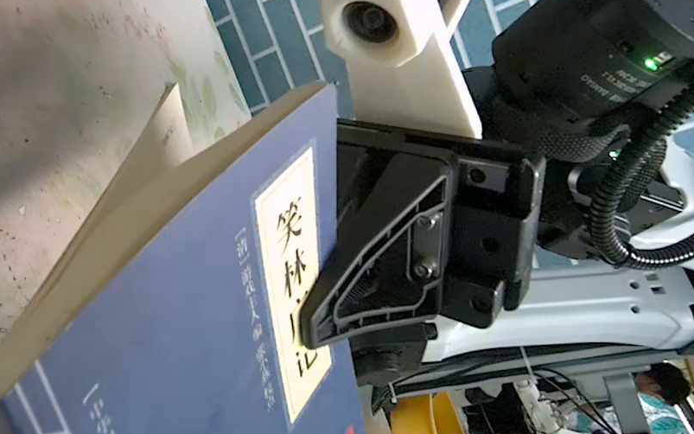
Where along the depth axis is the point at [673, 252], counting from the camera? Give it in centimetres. 37.6
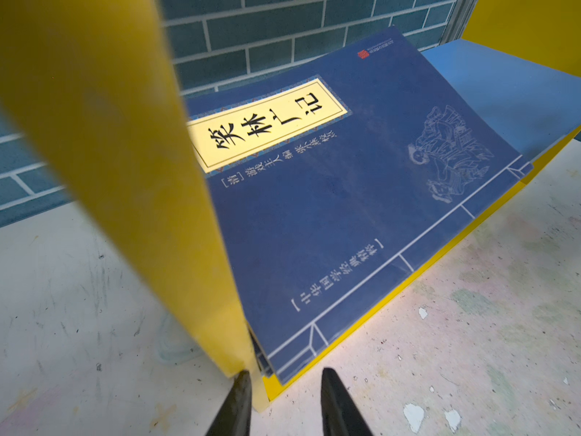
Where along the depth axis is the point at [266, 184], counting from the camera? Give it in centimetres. 12.1
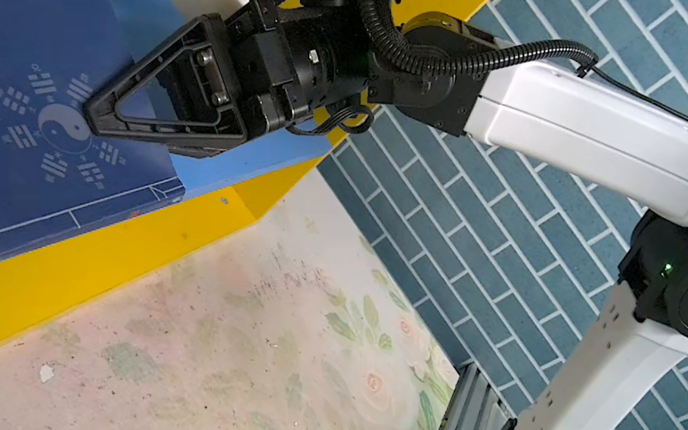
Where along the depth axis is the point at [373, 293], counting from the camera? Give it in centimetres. 74.7
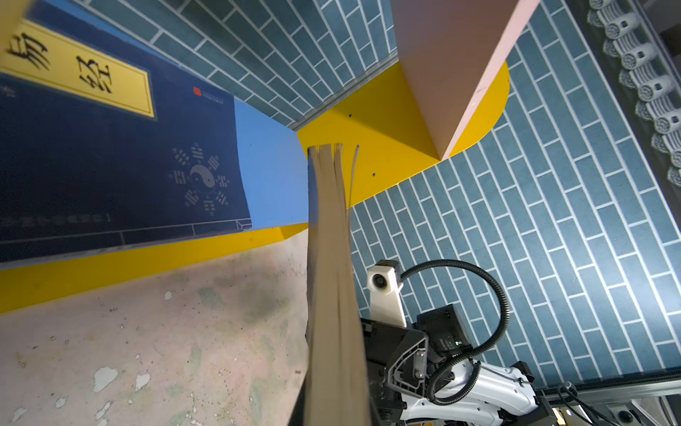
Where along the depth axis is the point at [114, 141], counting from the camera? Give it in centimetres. 15.4
